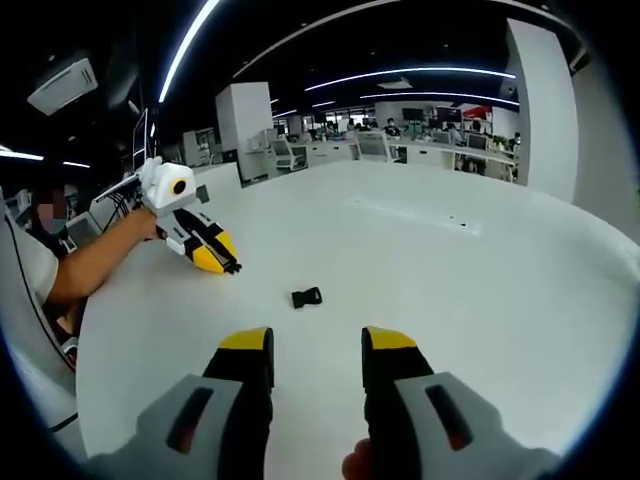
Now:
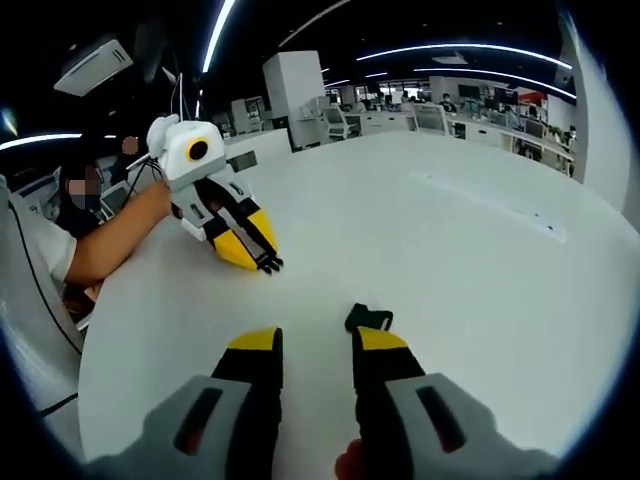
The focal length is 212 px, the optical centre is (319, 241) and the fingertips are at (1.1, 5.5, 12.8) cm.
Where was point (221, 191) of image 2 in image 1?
[193, 218]
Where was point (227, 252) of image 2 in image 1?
[201, 261]
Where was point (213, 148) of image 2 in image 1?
[189, 186]
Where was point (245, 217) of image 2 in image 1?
[213, 236]
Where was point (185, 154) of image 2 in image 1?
[170, 189]
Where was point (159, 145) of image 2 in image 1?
[149, 181]
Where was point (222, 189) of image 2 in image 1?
[194, 217]
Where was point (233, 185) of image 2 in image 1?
[202, 214]
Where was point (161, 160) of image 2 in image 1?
[150, 192]
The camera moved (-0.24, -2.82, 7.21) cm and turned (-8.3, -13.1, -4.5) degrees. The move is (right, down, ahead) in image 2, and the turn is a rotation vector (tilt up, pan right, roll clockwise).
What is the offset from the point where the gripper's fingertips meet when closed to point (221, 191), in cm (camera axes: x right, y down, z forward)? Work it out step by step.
Same point in image 1: (193, 218)
Lens distortion: too large to triangulate
Depth: about 22.9 cm
Right of the camera: about -11.7 cm
Down from the camera: about -6.0 cm
From the fingertips = (right, down, depth) - fingertips = (-11.7, -6.0, 22.9) - (1.1, 5.5, 12.8) = (-12.8, -11.5, 10.1) cm
If I closed now, would that point be between the fingertips? no
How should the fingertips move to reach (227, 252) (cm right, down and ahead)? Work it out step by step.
Same point in image 1: (201, 261)
Lens distortion: too large to triangulate
Depth: about 19.5 cm
Right of the camera: about -9.0 cm
Down from the camera: about 1.1 cm
From the fingertips = (right, down, depth) - fingertips = (-9.0, 1.1, 19.5) - (1.1, 5.5, 12.8) = (-10.1, -4.4, 6.7) cm
If I closed now, would that point be between the fingertips? no
